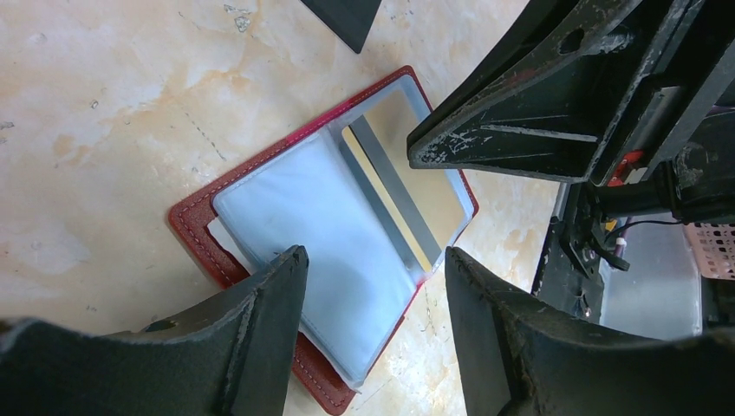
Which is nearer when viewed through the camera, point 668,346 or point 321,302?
point 668,346

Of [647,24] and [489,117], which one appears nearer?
[647,24]

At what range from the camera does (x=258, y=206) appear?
14.8cm

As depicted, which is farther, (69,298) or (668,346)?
(69,298)

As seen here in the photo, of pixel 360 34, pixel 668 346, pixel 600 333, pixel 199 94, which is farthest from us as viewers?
pixel 360 34

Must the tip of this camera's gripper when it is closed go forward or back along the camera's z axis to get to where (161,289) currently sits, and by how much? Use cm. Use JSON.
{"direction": "back", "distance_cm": 2.4}

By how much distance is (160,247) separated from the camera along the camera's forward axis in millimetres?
126

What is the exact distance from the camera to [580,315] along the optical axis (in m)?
0.34

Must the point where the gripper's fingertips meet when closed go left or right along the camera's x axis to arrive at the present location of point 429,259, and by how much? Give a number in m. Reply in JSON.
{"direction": "right", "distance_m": 0.030}

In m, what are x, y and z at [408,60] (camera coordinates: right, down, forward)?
(0.022, -0.091, 0.230)

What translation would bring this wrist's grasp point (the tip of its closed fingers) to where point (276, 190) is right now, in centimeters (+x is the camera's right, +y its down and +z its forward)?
(-4.0, -2.7, 0.5)

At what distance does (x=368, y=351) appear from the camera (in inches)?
6.81

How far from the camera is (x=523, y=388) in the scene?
0.233ft

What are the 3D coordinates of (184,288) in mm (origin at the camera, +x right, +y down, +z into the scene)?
(-66, 28, 130)

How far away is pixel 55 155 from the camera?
11.1 centimetres

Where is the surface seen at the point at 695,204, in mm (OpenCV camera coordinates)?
(269, -3, 309)

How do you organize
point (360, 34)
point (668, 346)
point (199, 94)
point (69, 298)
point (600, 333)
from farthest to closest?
point (360, 34) > point (199, 94) > point (69, 298) > point (600, 333) > point (668, 346)

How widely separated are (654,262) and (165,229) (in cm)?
65.3

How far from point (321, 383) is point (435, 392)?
0.08 m

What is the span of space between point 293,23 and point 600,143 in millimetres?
146

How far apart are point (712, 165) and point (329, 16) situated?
1.058 ft

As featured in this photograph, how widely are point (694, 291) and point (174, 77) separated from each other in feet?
3.08

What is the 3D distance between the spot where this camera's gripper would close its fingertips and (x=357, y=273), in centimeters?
2.9

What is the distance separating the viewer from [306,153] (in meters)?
0.17

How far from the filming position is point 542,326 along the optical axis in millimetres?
73

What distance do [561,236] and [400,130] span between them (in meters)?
0.22

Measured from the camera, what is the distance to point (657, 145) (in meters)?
0.15
